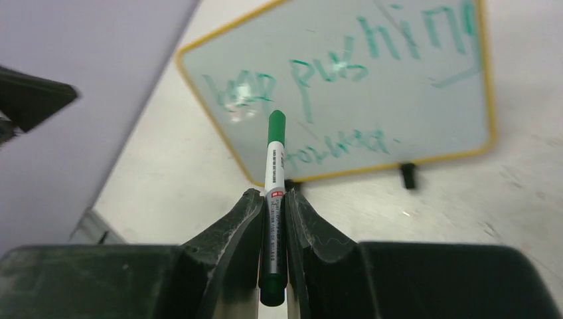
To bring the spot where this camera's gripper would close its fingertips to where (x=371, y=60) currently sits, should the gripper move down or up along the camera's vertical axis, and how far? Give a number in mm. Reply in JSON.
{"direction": "up", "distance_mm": 110}

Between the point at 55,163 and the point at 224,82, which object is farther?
the point at 55,163

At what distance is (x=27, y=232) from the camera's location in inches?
24.75

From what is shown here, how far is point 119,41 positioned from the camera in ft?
2.20

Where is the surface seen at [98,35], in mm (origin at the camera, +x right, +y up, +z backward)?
(-405, 276, -638)

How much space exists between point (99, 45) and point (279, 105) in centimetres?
54.9

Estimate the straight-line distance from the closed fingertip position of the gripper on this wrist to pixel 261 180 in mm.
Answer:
266

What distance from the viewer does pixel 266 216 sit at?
0.13 metres

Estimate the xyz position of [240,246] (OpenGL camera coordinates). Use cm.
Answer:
(-1.0, -2.3, -7.5)

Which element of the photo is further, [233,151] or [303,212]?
[233,151]

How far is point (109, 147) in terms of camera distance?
71.3 centimetres

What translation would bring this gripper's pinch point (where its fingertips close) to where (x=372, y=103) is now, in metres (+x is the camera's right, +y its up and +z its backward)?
(0.098, 0.075, -0.144)

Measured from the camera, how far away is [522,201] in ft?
0.90

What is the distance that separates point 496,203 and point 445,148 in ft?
0.24

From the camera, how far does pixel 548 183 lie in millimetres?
271

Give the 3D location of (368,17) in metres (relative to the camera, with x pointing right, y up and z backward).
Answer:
(0.077, 0.122, -0.247)

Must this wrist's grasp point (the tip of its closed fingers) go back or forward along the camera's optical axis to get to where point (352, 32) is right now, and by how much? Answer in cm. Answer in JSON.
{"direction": "forward", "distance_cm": 10.8}

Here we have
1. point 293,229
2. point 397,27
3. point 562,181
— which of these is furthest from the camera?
point 562,181

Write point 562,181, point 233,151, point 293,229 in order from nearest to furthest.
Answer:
point 293,229, point 562,181, point 233,151

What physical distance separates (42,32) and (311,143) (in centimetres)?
60.1

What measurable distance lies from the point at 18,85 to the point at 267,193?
259 mm

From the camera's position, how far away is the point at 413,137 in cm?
30.3

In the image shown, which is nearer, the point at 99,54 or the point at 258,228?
the point at 258,228

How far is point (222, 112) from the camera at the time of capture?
360 millimetres

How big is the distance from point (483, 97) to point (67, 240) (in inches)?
33.90

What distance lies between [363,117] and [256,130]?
0.13 metres

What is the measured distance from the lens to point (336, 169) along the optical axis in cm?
36.0
